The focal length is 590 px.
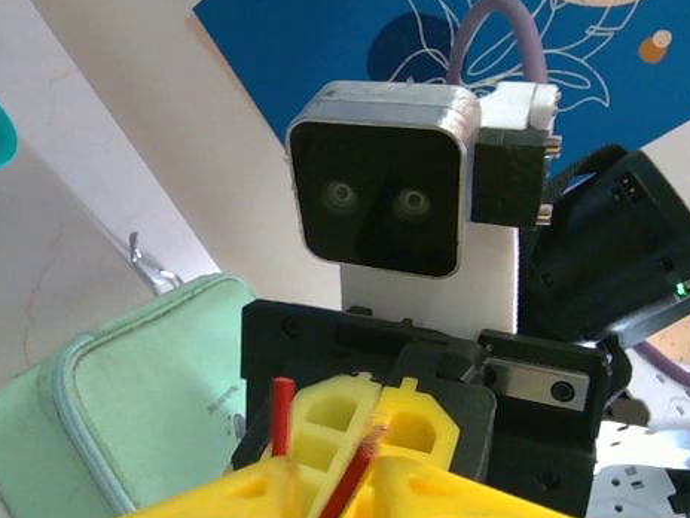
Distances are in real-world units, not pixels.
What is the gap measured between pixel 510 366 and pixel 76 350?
0.282m

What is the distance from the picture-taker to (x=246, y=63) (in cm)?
69.9

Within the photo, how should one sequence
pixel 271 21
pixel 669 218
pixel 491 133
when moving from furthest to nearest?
pixel 271 21, pixel 669 218, pixel 491 133

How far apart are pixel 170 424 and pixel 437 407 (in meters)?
0.292

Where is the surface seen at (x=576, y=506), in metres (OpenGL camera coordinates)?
(0.061, -0.065, -0.153)

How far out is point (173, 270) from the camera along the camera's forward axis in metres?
0.617

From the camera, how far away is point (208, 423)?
16.26 inches

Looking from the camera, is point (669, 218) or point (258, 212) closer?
point (669, 218)

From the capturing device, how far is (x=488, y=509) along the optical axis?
7.3cm

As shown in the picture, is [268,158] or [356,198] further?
[268,158]

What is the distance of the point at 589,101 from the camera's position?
0.640m

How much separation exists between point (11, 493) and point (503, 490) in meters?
0.318

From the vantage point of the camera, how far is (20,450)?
336 mm

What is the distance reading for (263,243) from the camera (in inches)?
29.95

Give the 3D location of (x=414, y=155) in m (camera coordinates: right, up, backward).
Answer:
(0.015, 0.023, -0.131)

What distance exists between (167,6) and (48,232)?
0.349 metres

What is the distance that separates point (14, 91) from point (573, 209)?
0.538m

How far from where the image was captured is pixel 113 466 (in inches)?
12.76

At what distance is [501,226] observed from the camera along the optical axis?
14.1 cm

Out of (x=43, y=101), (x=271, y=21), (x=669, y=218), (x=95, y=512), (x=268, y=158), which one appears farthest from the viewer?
(x=268, y=158)

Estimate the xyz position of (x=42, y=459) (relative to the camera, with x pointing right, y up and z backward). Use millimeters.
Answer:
(-176, -116, -331)

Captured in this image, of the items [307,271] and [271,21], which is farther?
[307,271]

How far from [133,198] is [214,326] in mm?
223
